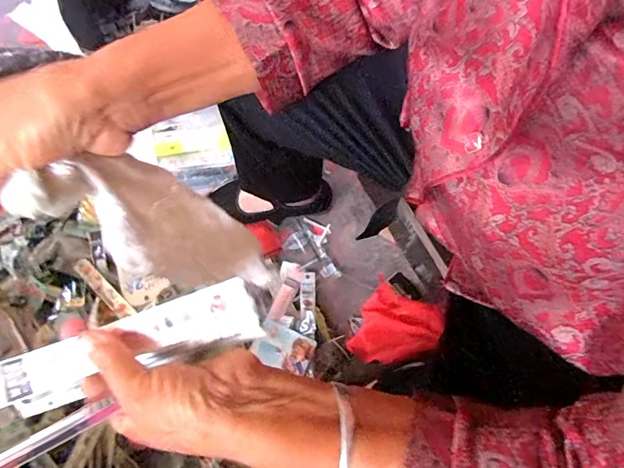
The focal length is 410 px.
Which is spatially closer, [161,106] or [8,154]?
[8,154]

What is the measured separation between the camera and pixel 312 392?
23.8cm

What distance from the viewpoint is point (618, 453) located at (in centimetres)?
18.2

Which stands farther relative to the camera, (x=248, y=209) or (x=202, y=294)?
(x=248, y=209)

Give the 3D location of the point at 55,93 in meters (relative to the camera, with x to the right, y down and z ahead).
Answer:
(-0.134, -0.073, 0.215)

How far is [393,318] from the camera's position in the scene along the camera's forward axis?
2.089 ft

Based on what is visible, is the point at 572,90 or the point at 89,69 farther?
the point at 89,69

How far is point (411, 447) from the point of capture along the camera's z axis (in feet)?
0.71

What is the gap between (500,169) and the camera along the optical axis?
0.22 m

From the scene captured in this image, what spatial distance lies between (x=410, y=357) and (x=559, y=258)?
0.52 m

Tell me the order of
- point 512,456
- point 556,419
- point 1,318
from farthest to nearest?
point 1,318, point 556,419, point 512,456

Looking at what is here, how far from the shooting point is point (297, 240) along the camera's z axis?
743 millimetres

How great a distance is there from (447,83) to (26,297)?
72.5 cm

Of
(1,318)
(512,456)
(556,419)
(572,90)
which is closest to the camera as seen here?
(572,90)

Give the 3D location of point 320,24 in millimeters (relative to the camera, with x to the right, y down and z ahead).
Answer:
(5, -141, 274)

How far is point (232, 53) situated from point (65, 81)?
0.10 metres

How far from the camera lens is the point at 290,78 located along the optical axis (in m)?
0.29

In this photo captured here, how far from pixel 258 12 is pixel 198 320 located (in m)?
0.20

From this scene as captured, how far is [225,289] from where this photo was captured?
0.822 ft

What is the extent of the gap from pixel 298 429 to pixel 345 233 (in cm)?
53.7

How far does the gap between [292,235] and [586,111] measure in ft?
2.02

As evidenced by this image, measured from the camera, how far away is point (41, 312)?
67.1 centimetres

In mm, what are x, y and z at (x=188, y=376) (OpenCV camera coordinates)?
(-70, 81, 232)
